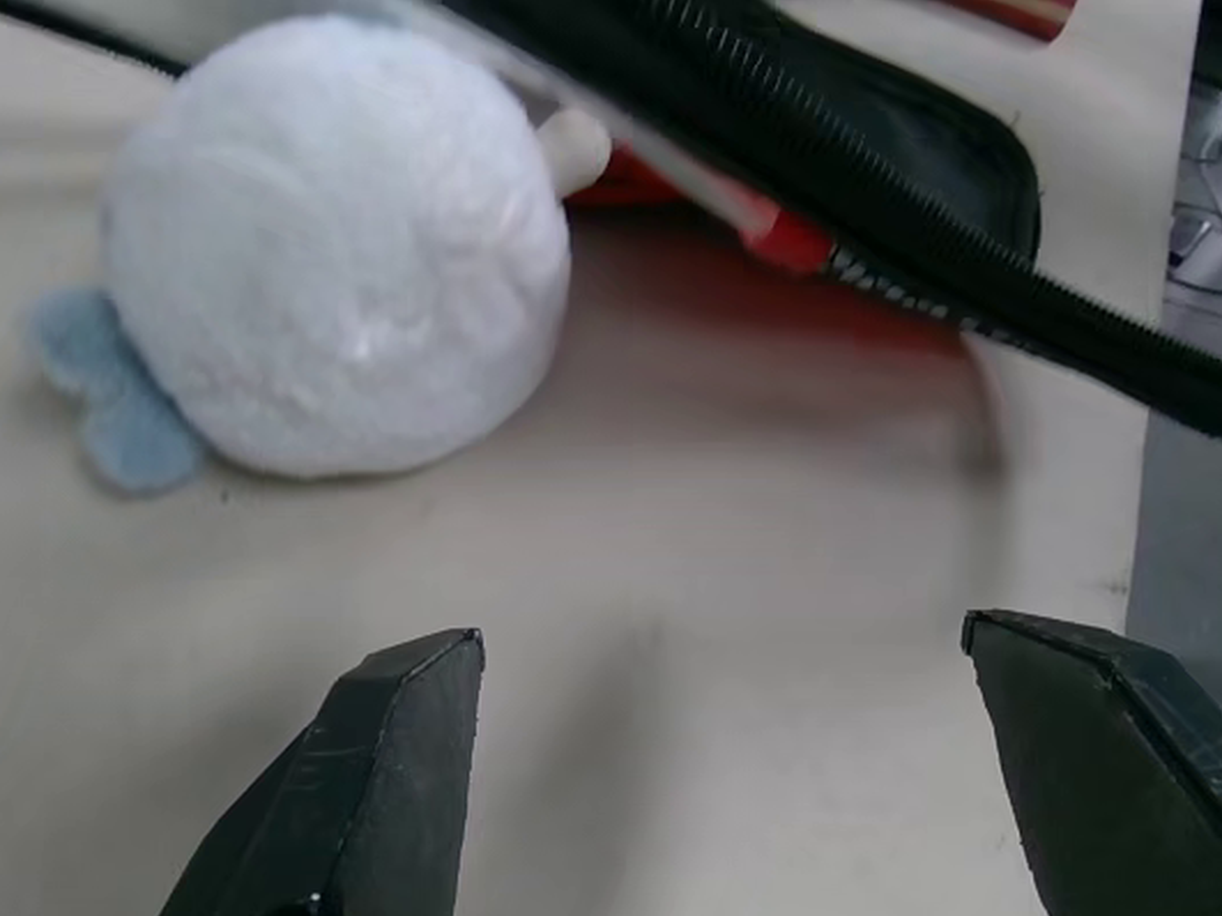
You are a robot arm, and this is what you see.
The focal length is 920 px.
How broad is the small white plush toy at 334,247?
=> 0.076 m
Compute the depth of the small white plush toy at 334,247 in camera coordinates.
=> 0.138 m
